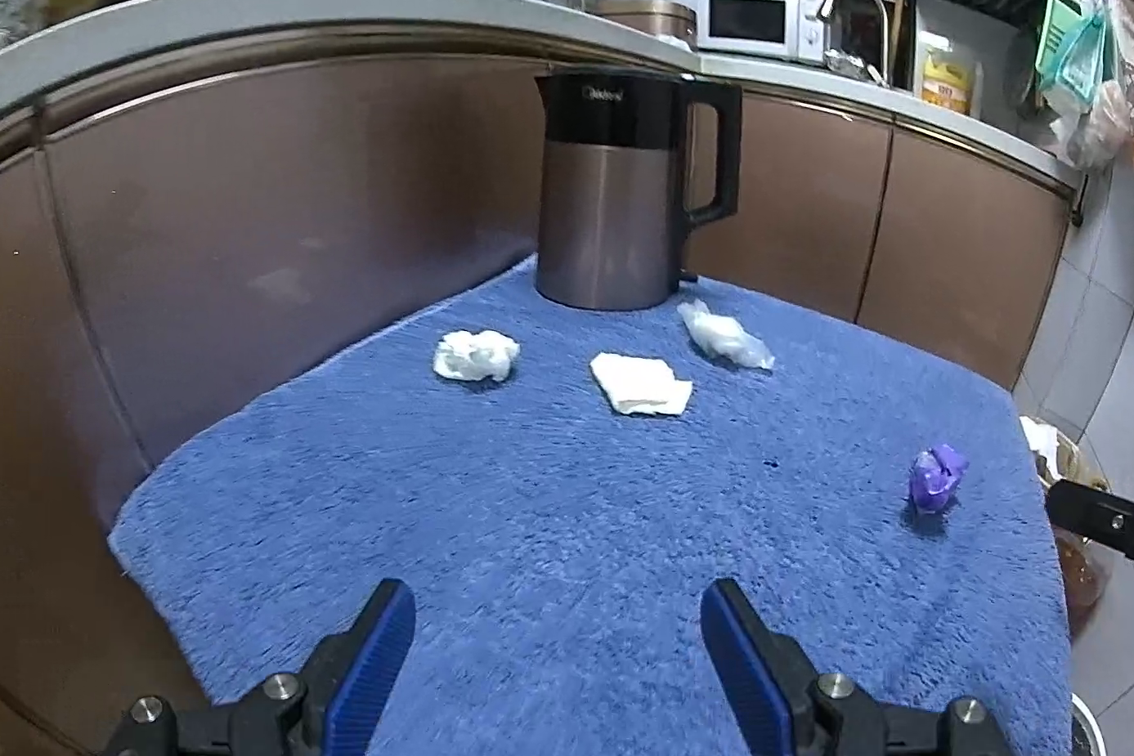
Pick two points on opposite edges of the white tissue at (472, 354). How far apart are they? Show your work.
Real size ≈ 6.4 cm
Opposite edges: (435, 354), (518, 356)
Apparent size = sqrt((518 - 435)^2 + (356 - 354)^2) = 83 px
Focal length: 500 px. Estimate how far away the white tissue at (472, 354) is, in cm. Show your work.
Distance from the camera = focal length * real size / apparent size = 500 * 6.4 / 83 = 38.6 cm
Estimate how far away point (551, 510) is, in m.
0.269
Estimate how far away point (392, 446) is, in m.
0.310
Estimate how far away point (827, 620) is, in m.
0.207
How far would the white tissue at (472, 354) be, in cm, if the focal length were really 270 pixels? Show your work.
Distance from the camera = focal length * real size / apparent size = 270 * 6.4 / 83 = 20.8 cm
